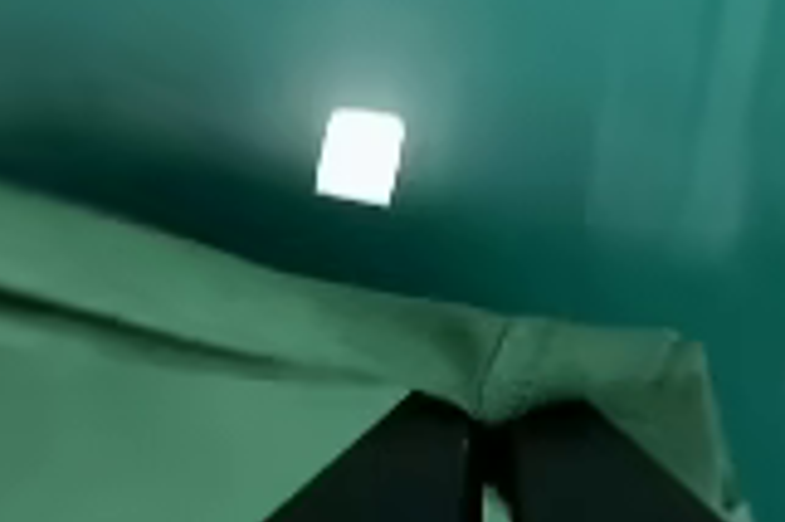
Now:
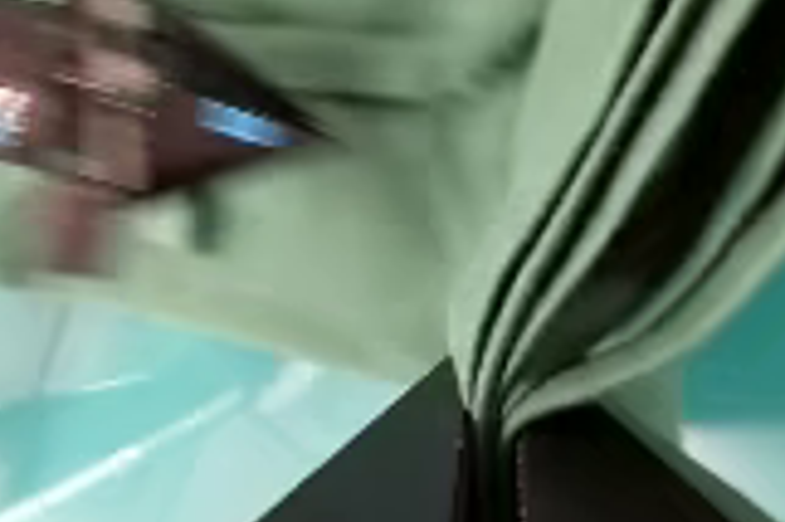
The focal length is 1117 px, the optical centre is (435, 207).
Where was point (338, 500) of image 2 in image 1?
on the gripper
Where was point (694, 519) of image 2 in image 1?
on the gripper
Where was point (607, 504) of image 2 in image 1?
on the gripper
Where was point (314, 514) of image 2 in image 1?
on the gripper
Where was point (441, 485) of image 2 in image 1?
on the gripper
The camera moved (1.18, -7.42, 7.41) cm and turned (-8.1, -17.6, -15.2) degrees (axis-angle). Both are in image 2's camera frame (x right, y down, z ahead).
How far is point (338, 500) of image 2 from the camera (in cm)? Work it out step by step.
Match in image 1: it moves with the camera, so can't triangulate
Depth by eye ≈ 11.6 cm
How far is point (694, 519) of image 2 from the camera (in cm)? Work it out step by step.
Match in image 1: it moves with the camera, so can't triangulate
Depth by eye ≈ 11.0 cm
